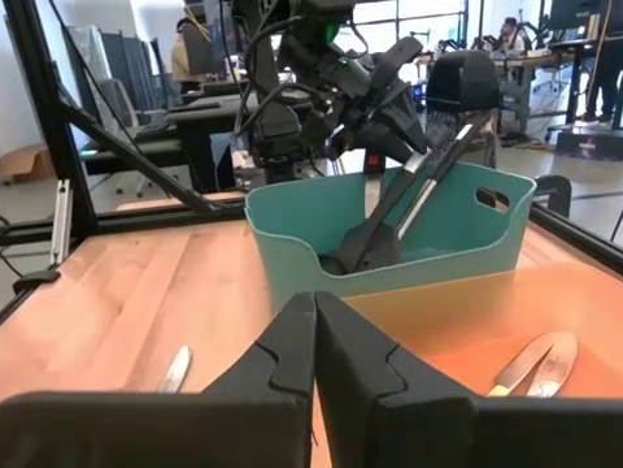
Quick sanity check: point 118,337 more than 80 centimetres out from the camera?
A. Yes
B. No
B

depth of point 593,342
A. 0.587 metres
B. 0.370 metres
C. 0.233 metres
B

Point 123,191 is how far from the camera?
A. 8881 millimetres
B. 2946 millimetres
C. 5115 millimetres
B

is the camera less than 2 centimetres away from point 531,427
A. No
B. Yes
A

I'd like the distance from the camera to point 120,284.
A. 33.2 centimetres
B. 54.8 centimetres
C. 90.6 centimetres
B

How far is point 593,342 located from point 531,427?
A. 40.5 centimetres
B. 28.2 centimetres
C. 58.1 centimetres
A

